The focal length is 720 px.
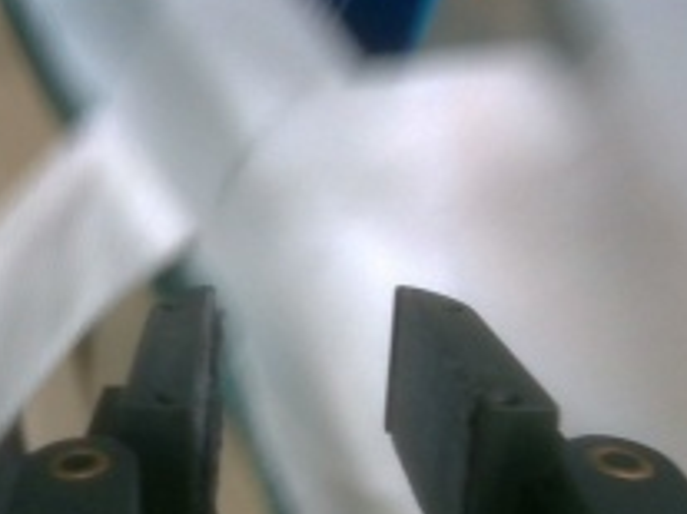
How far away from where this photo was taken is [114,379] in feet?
0.79

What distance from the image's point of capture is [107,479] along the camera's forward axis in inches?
2.49

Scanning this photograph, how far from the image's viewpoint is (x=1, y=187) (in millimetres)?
267

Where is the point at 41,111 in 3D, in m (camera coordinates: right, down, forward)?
(-0.122, -0.059, 0.280)

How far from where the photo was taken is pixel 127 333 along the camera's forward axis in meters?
0.25

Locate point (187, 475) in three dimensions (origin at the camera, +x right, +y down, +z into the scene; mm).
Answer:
(-16, 22, 71)

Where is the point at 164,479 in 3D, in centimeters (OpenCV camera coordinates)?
(-1.8, 2.3, 7.1)

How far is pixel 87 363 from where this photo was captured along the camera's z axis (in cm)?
24.4

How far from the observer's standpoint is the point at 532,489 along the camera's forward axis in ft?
0.25

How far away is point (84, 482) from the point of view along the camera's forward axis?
0.206 ft

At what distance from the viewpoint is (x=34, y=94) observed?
0.927 ft

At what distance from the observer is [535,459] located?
0.246 feet
